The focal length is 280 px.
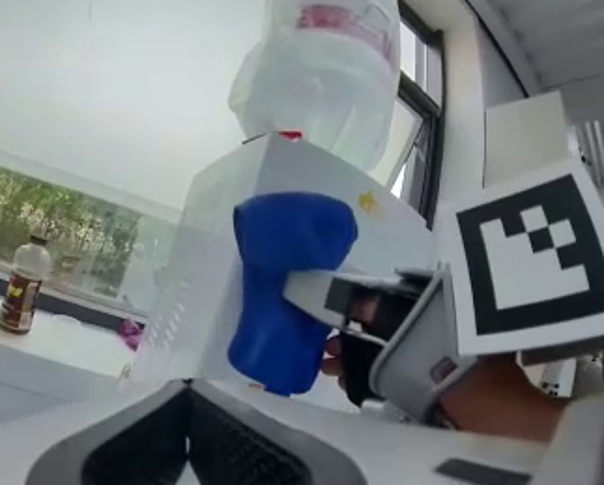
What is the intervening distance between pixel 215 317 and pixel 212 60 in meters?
1.043

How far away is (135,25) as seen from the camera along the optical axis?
746 mm

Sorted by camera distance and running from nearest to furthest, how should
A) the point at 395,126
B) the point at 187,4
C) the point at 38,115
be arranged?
1. the point at 38,115
2. the point at 187,4
3. the point at 395,126

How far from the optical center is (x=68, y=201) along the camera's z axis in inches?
26.65

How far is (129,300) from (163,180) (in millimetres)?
436

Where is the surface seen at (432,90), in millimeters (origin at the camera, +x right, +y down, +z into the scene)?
(860, -903, 1708)

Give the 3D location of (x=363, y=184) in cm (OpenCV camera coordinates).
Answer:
(7.1, -6.5, 33.6)

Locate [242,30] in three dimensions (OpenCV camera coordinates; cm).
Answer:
(-17.8, -86.5, 99.4)

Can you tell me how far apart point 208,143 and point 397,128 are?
45.49 inches

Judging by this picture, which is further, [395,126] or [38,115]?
[395,126]

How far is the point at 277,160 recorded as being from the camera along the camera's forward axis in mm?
270

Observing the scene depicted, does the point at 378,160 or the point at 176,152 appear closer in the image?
the point at 378,160

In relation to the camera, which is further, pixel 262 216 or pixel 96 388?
pixel 96 388

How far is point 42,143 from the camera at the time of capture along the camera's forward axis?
0.600 m

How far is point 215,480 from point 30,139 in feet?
3.371

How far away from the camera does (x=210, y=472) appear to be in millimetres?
84

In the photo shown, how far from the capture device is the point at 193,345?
26.0 centimetres

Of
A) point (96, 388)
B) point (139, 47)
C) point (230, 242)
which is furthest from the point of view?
point (139, 47)

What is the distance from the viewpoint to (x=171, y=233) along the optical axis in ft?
2.915

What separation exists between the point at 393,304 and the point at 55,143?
993 millimetres

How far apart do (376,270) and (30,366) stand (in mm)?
661

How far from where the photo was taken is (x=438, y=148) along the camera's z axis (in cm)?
162.3

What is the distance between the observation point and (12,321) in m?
0.379
